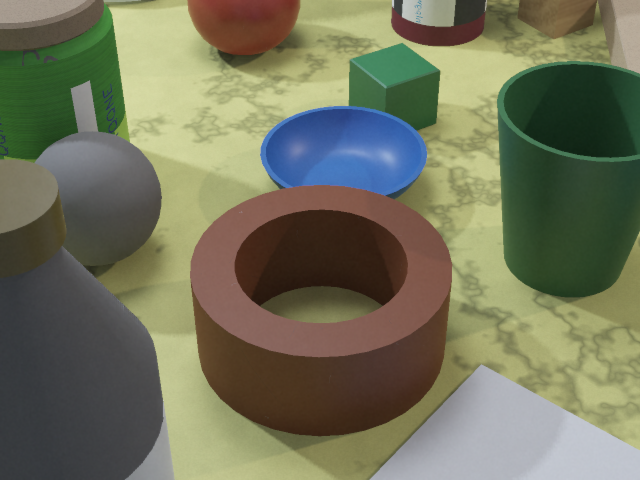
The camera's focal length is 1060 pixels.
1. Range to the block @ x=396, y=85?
The block @ x=396, y=85 has a depth from the camera of 59.8 cm.
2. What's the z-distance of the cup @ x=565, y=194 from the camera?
In this image, the depth of the cup @ x=565, y=194 is roughly 46.8 cm.
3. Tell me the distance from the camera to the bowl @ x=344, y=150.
The bowl @ x=344, y=150 lies at roughly 60.4 cm from the camera.
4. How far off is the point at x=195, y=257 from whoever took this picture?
The depth at the point at x=195, y=257 is 46.6 cm.
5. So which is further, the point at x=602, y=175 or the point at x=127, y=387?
Of the point at x=602, y=175 and the point at x=127, y=387, the more distant from the viewpoint is the point at x=602, y=175.
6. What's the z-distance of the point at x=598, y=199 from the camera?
From the viewpoint of this photo, the point at x=598, y=199 is 46.6 cm away.
